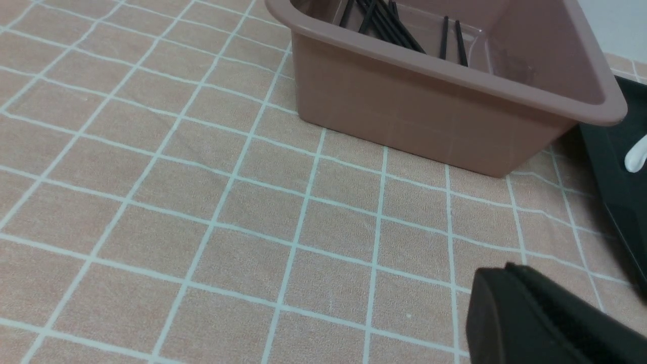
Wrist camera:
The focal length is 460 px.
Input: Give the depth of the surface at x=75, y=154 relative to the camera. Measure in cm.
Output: About 26.7 centimetres from the camera.
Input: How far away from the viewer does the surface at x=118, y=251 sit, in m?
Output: About 0.231 metres from the camera.
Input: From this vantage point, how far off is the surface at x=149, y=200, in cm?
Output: 25.8 centimetres.
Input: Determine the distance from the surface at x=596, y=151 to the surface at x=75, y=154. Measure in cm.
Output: About 37.1 centimetres, straight-line.
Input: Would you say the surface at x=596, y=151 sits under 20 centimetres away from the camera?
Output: No.
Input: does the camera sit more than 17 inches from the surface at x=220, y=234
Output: No.
